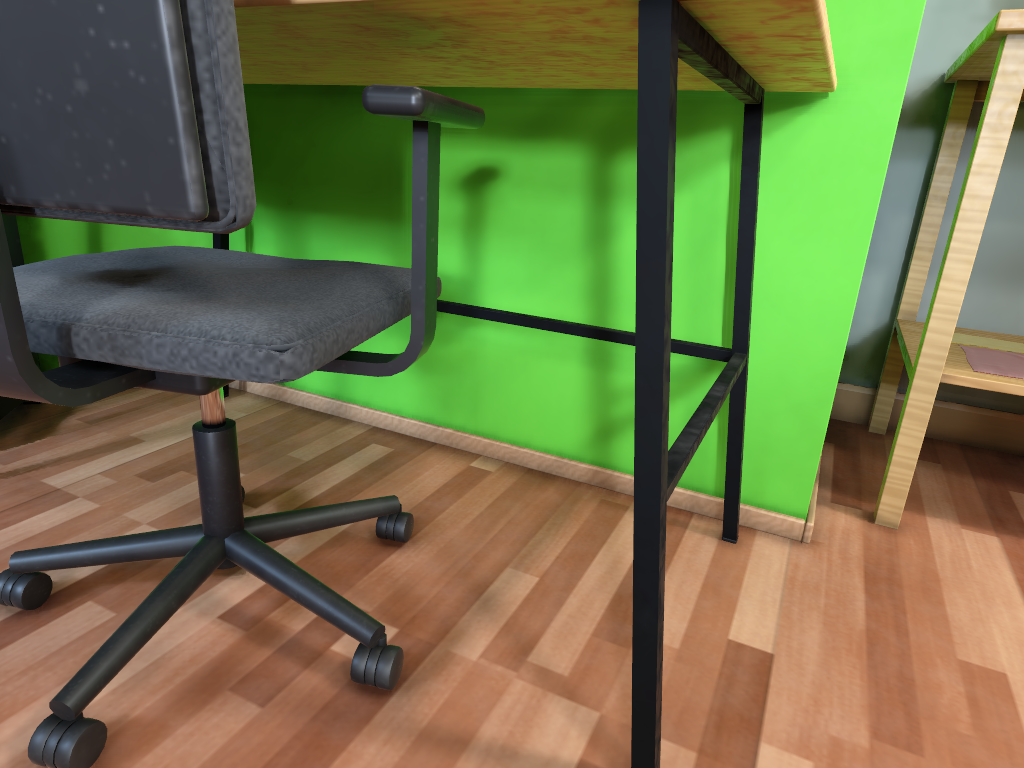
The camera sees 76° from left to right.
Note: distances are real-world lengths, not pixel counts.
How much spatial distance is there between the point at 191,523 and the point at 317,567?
264 millimetres

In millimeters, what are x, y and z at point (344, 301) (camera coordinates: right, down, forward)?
(-182, -89, 714)

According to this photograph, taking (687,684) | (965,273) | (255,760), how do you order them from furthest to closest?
(965,273) → (687,684) → (255,760)

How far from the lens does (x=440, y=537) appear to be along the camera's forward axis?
1.118m

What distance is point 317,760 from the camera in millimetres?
699

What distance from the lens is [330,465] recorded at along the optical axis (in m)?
1.346

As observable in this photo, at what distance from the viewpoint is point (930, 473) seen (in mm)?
1481

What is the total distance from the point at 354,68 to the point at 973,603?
1276 millimetres

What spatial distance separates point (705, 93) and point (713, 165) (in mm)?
112

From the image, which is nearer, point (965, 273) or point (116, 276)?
point (116, 276)

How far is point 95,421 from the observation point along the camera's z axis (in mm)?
1482

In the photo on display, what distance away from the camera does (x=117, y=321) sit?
596mm

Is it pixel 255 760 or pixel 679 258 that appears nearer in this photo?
pixel 255 760

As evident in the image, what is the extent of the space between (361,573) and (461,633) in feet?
0.668

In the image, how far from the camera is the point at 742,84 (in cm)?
79.2

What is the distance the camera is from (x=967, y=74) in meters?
1.357

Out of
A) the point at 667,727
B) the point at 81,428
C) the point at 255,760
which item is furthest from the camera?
the point at 81,428

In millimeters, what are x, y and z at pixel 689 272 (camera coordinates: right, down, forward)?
(308, -193, 1142)

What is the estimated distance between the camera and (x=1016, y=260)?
1.523m

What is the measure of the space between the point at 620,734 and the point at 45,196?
2.510 ft

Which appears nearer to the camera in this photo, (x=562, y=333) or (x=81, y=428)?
(x=562, y=333)

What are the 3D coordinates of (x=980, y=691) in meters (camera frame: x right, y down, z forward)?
(0.605, 0.397, 0.851)

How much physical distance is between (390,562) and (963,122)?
1516mm
